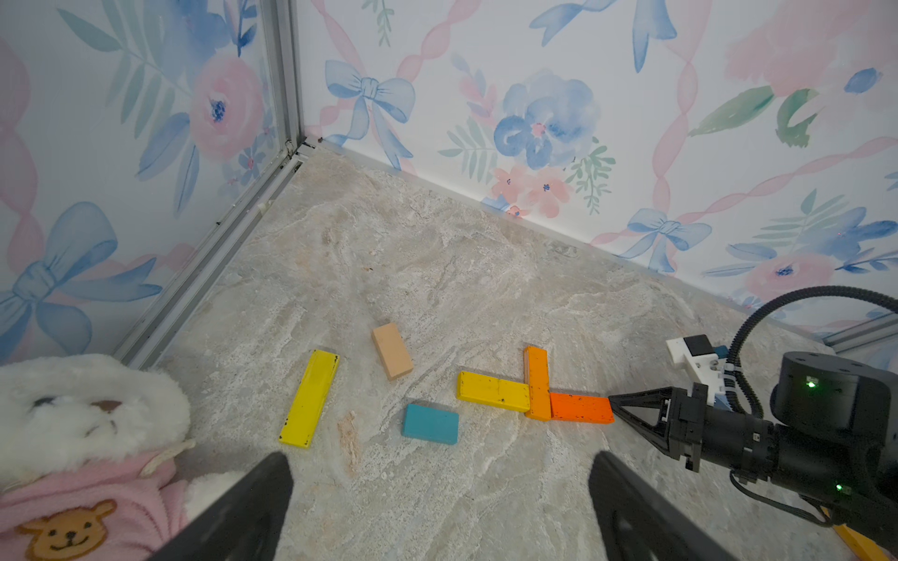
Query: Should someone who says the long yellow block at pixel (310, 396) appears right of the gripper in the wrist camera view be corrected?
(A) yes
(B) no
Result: A
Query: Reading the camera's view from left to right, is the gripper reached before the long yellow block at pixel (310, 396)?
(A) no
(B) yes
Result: A
